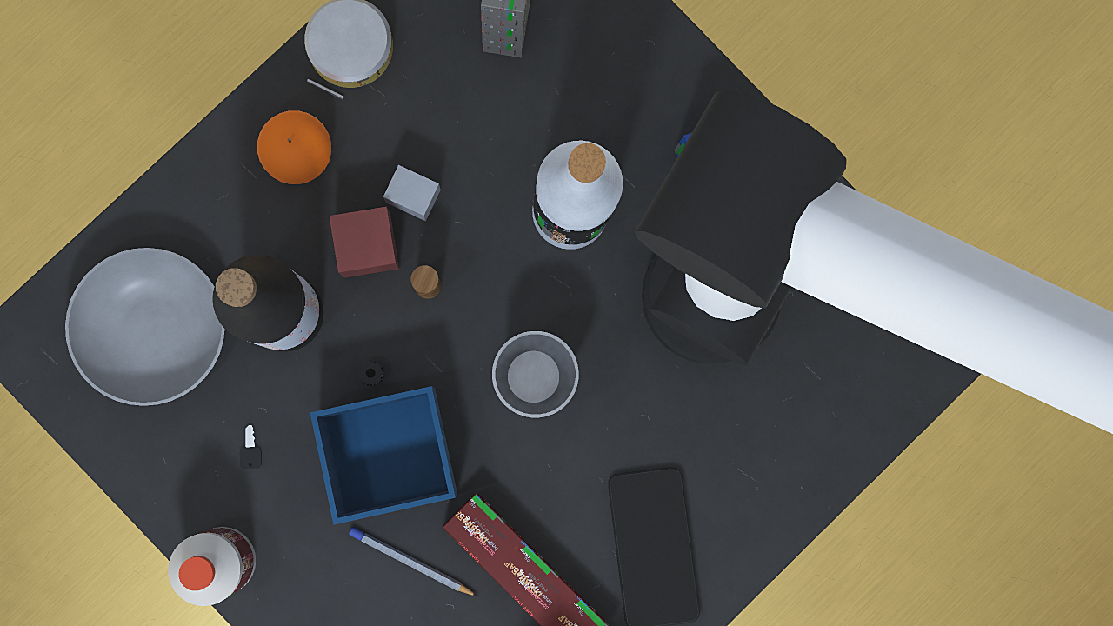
Prompt: Looking at this photo, what's the depth of the bowl located at 143,327? (in feet)
Response: 5.1

Prompt: Does the bottle located at 211,566 lie beyond 3 ft of the camera? Reply YES or NO.
Response: YES

Prompt: Point 936,442: more than 20 ft from the lens or not? Reply YES or NO.
Response: NO

Prompt: For this image, is the camera closer to point 1060,433 or not, when compared with the pencil located at 409,561? Reply YES or NO.
Response: NO

Prompt: Estimate, in the real 3D scene, the distance from the bowl located at 143,327 to the pencil located at 409,561. (in feet)
Response: 1.1

Prompt: Compare the depth of point 921,289 and the bin located at 383,455. Which is farther?
Response: bin located at 383,455

